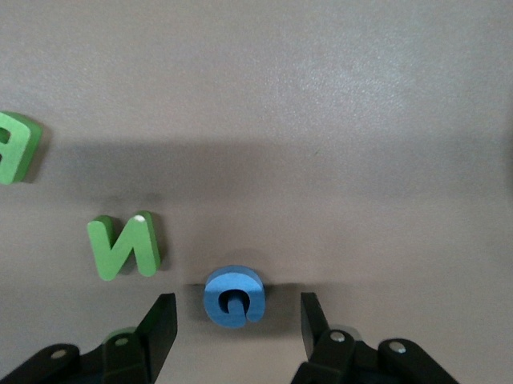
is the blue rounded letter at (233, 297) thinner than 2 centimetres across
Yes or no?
no
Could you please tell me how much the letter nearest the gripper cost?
The photo can't show that.
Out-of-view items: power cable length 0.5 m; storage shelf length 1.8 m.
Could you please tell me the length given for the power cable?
The power cable's length is given as 0.5 m.
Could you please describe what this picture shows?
A black two-fingered gripper is positioned over a plain greyish surface with two green letters, one of them partly cut off at the left edge, and a blue rounded letter.
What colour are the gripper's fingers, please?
The gripper's fingers are black.
